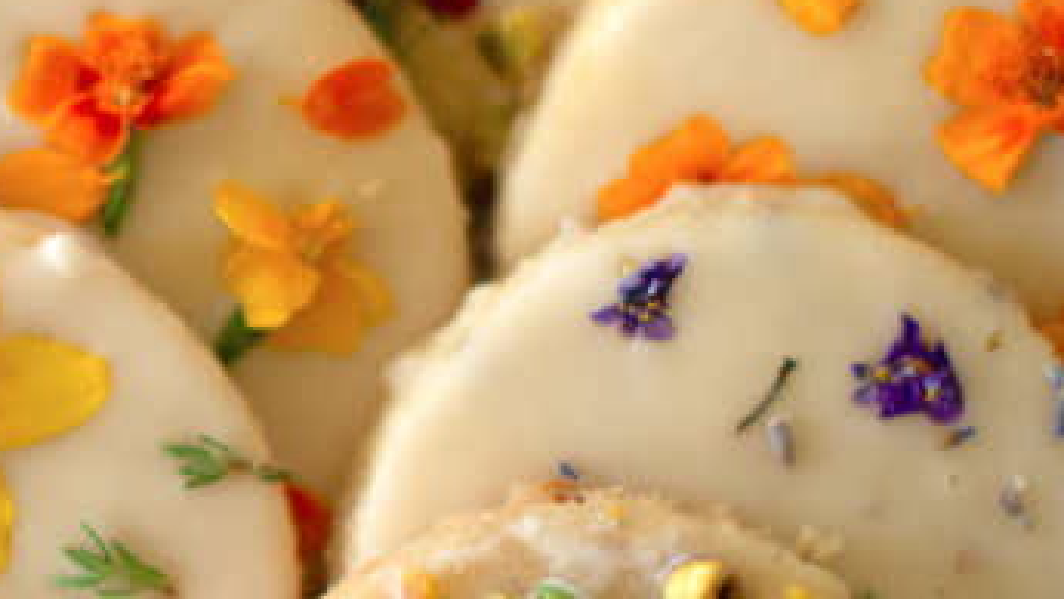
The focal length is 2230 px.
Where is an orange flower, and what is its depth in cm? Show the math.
Position in the image: (115, 84)
Endpoints: (10, 103), (229, 66)
Apparent span = sqrt((229 - 10)**2 + (103 - 66)**2) = 222 px
Real span ~ 1.9 cm
Depth = focal length * real span / apparent span = 2230 * 1.9 / 222 = 19.1 cm
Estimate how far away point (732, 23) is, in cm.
19.1
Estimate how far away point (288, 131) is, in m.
0.196
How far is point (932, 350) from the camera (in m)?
0.184
